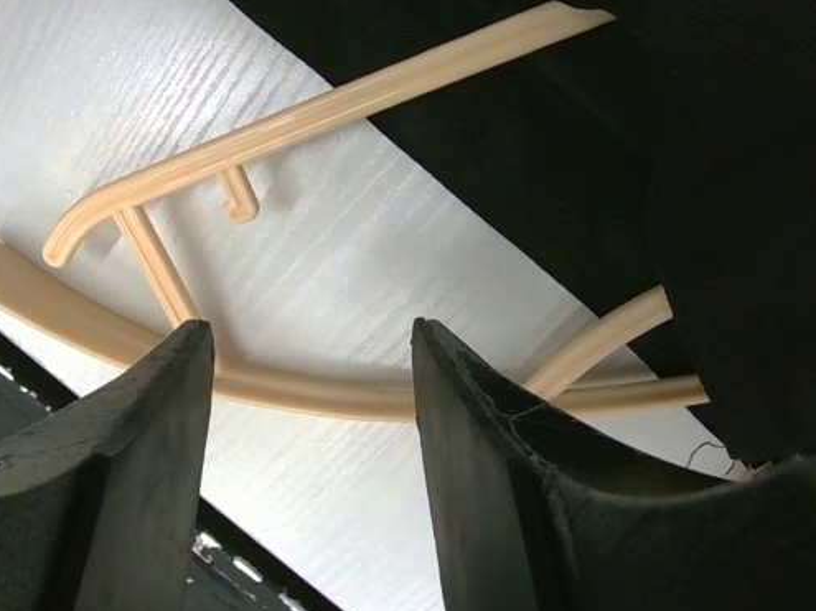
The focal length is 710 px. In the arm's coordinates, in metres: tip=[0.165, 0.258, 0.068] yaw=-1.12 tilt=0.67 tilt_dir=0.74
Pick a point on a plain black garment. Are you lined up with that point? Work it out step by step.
Plain black garment: pixel (750, 150)
Going straight down, the gripper lands at: (358, 261)
Offset right in the picture ≈ 0.088 m
Offset up in the picture ≈ 0.037 m
Picture right, in the arm's axes = (cos(yaw), sin(yaw)) = (cos(-1.12), sin(-1.12)) = (0.436, -0.900)
Picture up, in the arm's axes = (-sin(yaw), cos(yaw)) = (0.900, 0.436)
Move = offset right * picture right + offset up * picture up = 0.088 * (0.436, -0.900) + 0.037 * (0.900, 0.436) = (0.072, -0.063) m
New position = tip + move = (0.165, 0.258) + (0.072, -0.063) = (0.237, 0.195) m
Length of the move = sqrt(0.072^2 + (-0.063)^2) = 0.096 m
Lined up (within 0.02 m)? 0.096 >= 0.02, so no
